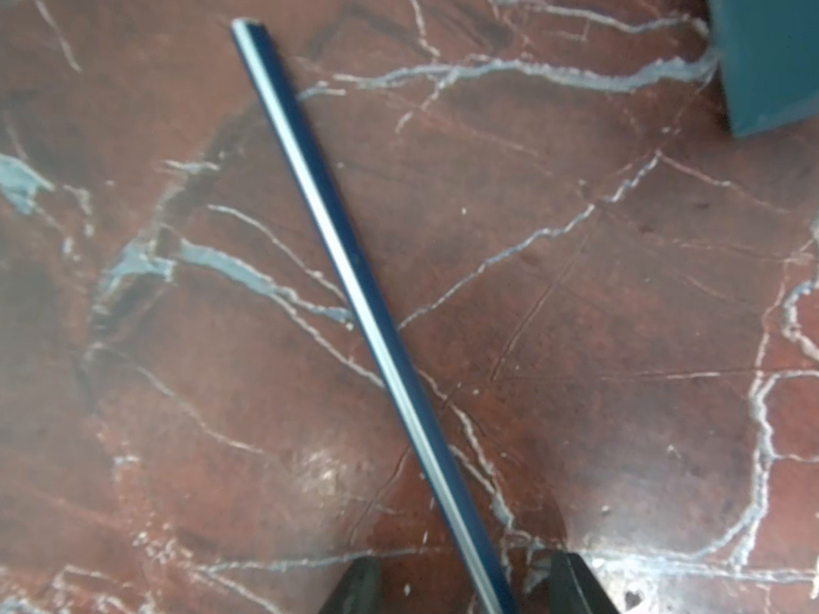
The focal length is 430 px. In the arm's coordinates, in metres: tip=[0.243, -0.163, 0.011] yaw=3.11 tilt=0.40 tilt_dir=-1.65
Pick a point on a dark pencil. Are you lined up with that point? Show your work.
Dark pencil: pixel (355, 294)
Spot straight below the gripper: (464, 569)
Offset right in the picture ≈ -0.024 m
Offset up in the picture ≈ 0.057 m
Picture right, in the arm's axes = (cos(yaw), sin(yaw)) = (cos(3.11), sin(3.11)) = (-1.000, 0.032)
Picture up, in the arm's axes = (-sin(yaw), cos(yaw)) = (-0.032, -1.000)
Move = offset right × picture right + offset up × picture up = -0.024 × (-1.000, 0.032) + 0.057 × (-0.032, -1.000) = (0.022, -0.058) m
New position = tip + move = (0.243, -0.163) + (0.022, -0.058) = (0.265, -0.221) m
Distance to move = √(0.022² + (-0.058)²) = 0.062 m
Lined up (within 0.02 m)? 0.062 ≥ 0.02, so no
